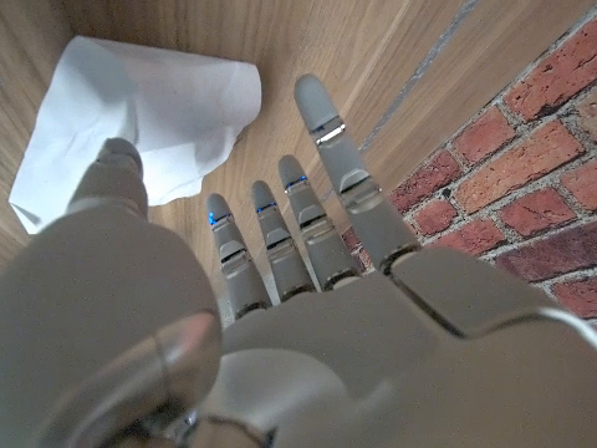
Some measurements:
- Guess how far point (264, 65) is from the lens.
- I'd estimate 17.8 cm.
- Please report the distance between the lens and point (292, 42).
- It's roughly 17.6 cm from the lens.
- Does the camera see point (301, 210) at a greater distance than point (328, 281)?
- Yep.
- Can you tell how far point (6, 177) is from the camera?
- Somewhere near 14.3 cm.
